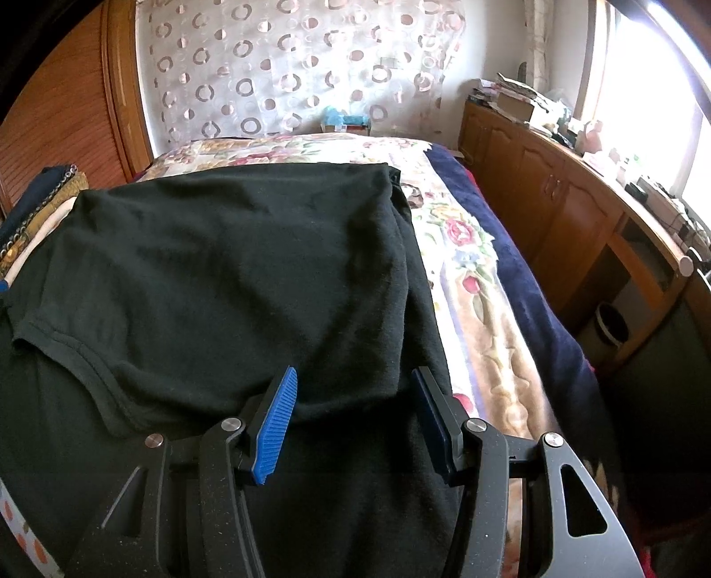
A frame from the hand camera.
**What is the distance between the camera and the floral bedspread @ (467, 276)? Round it. Write numbers in words.**
fifty-eight centimetres

**What is the distance between the camera and the wooden cabinet @ (568, 213)? Round it. Write numbers in words.**
eighty-six centimetres

**What is the distance between the camera and the spot at (416, 178)? Round it. Write numbers in words.**
ninety centimetres

**What is the distance between the camera and the spot at (288, 142)? Round it. Write numbers in words.**
one hundred twelve centimetres

**What is the distance between the camera and the spot at (297, 155)? Round it. Write numbers in words.**
one hundred two centimetres

**What is the distance between the camera and the spot at (227, 494)? Round it. Write numbers in words.**
five centimetres

